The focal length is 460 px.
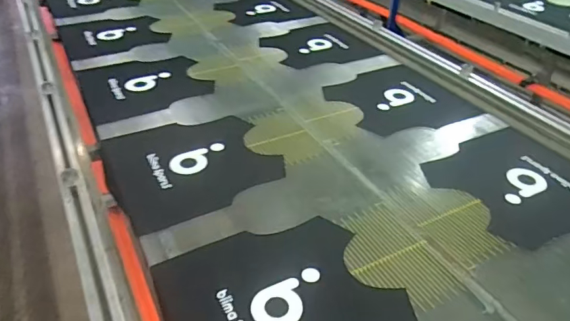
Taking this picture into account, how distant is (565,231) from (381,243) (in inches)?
16.30

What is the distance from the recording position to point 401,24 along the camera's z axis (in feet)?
9.085

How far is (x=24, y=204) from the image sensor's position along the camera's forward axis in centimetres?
207.1

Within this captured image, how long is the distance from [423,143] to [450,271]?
463 mm

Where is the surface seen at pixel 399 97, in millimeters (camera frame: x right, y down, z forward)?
(376, -208, 1492)

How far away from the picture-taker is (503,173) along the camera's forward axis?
115.7 centimetres

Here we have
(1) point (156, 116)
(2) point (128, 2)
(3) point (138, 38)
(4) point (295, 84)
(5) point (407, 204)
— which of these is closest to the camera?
(5) point (407, 204)

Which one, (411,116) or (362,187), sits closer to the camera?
(362,187)

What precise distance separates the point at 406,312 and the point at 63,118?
3.426 feet

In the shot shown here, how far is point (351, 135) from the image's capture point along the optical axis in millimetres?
1362

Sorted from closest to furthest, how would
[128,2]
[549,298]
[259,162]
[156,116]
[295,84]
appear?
[549,298], [259,162], [156,116], [295,84], [128,2]

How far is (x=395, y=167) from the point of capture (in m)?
1.299

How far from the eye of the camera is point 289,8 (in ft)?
7.140

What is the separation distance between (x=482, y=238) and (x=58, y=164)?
1001mm

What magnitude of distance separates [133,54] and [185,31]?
0.951 ft

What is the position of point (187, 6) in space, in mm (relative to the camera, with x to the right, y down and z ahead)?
(-476, -749, 2220)

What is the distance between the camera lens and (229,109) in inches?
55.59

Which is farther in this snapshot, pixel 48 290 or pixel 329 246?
pixel 48 290

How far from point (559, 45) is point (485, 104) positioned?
932 mm

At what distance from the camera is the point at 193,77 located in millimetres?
1593

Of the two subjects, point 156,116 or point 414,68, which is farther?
point 414,68

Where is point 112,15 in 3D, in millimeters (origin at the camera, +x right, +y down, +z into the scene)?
(-816, -685, 2151)

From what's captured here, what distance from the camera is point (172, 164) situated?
3.869ft
